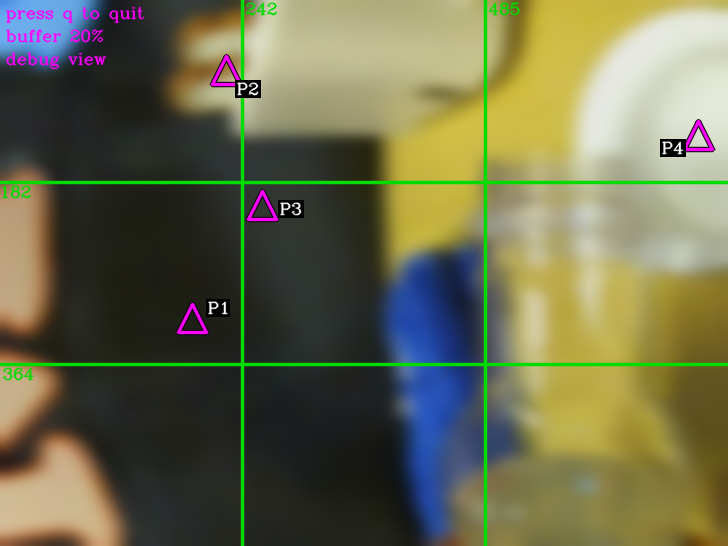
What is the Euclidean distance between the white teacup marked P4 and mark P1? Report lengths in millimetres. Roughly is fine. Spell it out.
four hundred twenty-one millimetres

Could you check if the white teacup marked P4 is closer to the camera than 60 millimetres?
no

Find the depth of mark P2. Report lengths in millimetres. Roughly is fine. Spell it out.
two hundred ninety-six millimetres

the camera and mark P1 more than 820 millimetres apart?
no

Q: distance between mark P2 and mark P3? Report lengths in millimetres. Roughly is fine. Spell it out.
two hundred three millimetres

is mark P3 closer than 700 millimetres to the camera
yes

